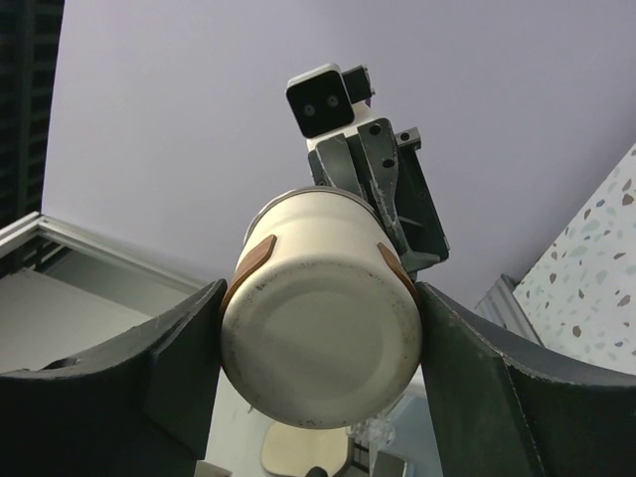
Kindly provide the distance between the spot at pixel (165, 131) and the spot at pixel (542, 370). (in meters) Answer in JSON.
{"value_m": 0.74}
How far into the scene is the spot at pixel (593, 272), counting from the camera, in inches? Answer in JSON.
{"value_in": 23}
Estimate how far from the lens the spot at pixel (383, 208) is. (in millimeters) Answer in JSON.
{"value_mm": 194}
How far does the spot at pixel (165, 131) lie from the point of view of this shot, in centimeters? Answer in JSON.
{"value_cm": 69}
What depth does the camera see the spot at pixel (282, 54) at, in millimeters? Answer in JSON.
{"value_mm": 618}
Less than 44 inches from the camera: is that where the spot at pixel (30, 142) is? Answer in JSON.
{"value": false}
